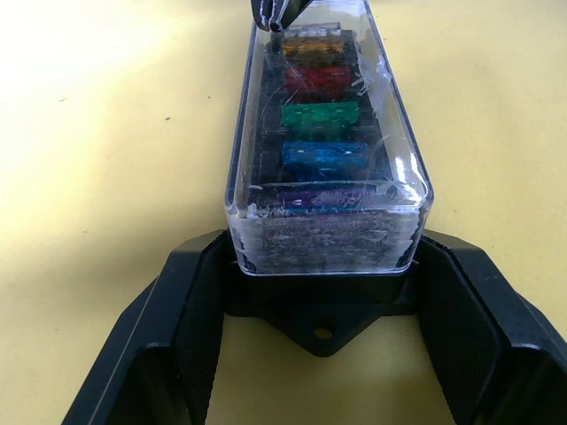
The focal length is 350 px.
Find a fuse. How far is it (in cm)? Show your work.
Position in the image: (307, 119)
Edge pixels: (282, 122), (358, 118)
Apparent size = √((358 - 282)² + (122 - 118)²) = 76 px
True size ≈ 1.8 cm
Distance from the camera = focal length × true size / apparent size = 350 × 1.8 / 76 = 8.3 cm
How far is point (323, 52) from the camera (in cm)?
10.3
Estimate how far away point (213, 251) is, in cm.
7.7
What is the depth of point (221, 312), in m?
0.080
